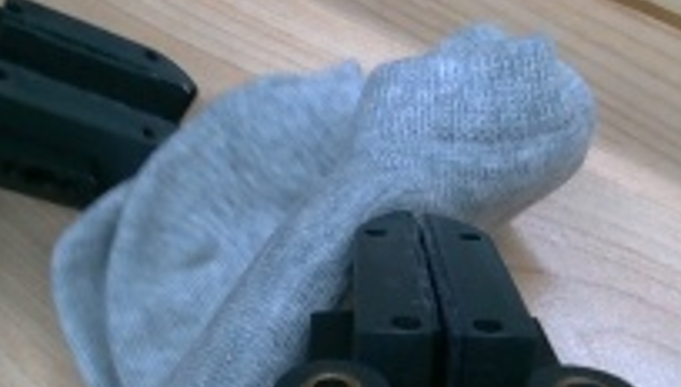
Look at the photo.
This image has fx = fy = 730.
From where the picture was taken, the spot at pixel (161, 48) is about 18.9 centimetres away.
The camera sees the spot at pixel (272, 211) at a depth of 11.7 centimetres.
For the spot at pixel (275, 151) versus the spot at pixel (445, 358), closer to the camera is the spot at pixel (445, 358).
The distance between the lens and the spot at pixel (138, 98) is 15.1 centimetres.
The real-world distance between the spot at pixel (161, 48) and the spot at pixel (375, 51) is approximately 5.5 centimetres.
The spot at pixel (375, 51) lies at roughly 18.1 centimetres from the camera.
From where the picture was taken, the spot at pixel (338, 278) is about 9.4 centimetres away.
